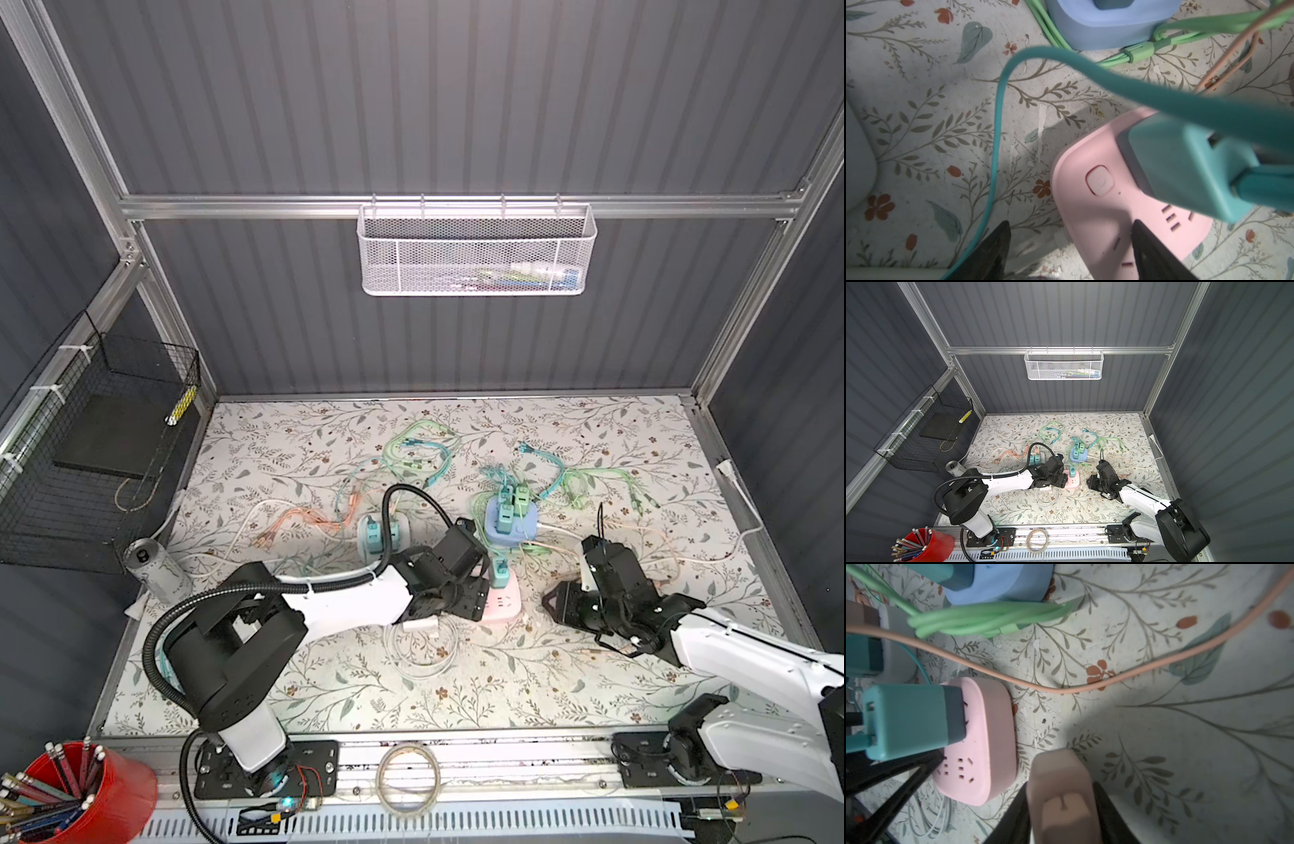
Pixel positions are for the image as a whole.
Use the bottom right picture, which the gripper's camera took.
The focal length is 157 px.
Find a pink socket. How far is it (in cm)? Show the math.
Pixel: (989, 739)
Edges: (971, 804), (986, 679)
Apparent span = √((986 - 971)² + (804 - 679)²) = 126 px
Real span ≈ 9.5 cm
Distance from the camera = focal length · real span / apparent span = 157 · 9.5 / 126 = 11.8 cm
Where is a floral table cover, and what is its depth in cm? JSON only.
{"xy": [1185, 758], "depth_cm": 8.1}
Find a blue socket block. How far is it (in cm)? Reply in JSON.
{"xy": [1003, 585], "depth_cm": 10.1}
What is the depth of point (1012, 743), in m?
0.132
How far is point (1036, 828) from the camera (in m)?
0.067
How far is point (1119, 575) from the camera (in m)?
0.094
